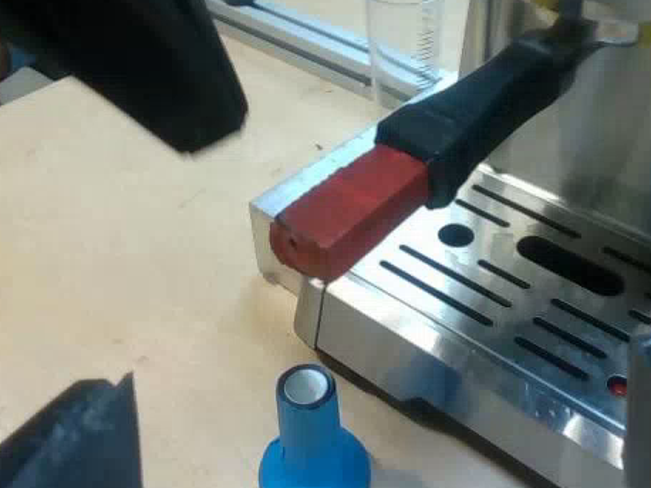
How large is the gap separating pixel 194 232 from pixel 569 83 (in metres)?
0.297

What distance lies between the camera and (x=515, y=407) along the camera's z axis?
0.364m

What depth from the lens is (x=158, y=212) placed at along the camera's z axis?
1.835 ft

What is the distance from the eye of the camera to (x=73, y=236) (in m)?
0.546

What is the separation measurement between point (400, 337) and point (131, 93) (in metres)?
0.205

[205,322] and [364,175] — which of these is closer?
[364,175]

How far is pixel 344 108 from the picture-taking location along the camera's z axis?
643 mm

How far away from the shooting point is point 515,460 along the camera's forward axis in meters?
0.404

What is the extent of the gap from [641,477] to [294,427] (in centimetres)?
26.0

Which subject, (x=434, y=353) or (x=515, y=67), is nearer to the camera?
(x=515, y=67)

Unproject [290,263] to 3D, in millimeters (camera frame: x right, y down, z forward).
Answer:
(-10, 6, 247)

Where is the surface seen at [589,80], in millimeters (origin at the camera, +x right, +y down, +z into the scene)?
(126, -78, 409)

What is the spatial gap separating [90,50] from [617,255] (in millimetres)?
292

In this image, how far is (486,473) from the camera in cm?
40.0

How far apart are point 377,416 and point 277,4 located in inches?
16.37

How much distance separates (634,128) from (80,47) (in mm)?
278

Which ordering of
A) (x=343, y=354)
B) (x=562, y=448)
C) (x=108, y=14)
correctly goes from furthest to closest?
(x=343, y=354) → (x=562, y=448) → (x=108, y=14)

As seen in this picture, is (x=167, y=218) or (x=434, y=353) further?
(x=167, y=218)

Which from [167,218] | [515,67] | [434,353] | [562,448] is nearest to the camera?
[515,67]

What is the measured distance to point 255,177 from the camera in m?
0.584

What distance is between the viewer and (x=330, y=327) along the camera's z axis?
16.86 inches

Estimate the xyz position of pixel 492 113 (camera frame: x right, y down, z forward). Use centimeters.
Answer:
(5.3, -4.1, 27.1)

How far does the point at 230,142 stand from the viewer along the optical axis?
2.024 ft
